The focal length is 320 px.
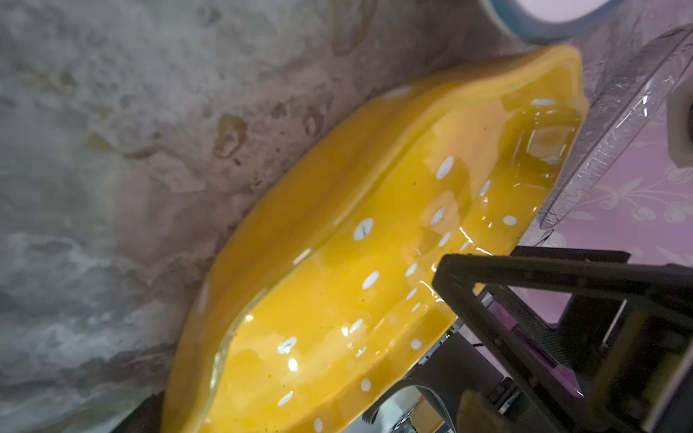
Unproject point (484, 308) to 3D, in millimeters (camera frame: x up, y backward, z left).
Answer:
(-34, -132, -53)

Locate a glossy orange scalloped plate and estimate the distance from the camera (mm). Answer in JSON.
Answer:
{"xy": [336, 302], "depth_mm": 124}

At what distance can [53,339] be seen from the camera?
0.196 ft

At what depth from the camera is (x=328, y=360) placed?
0.149 metres

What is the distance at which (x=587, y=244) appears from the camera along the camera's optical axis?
0.496 m

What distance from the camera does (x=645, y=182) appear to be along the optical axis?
444 mm

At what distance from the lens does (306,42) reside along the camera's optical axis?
6.3 cm

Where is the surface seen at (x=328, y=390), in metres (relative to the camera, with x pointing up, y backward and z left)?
(-0.085, -0.167, 0.010)

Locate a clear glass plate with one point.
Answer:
[626, 102]

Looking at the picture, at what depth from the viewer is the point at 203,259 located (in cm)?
7.6

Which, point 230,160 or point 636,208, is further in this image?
point 636,208

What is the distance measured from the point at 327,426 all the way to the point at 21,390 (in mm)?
138

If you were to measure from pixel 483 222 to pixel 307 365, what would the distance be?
0.355 ft

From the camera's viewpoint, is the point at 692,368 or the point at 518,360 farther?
the point at 518,360

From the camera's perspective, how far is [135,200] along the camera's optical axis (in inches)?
2.22

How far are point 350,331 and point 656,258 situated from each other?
0.489 metres

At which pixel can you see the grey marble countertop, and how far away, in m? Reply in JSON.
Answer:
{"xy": [31, 167], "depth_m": 0.043}

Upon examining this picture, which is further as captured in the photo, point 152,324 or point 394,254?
point 394,254

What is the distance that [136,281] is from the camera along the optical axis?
66 millimetres
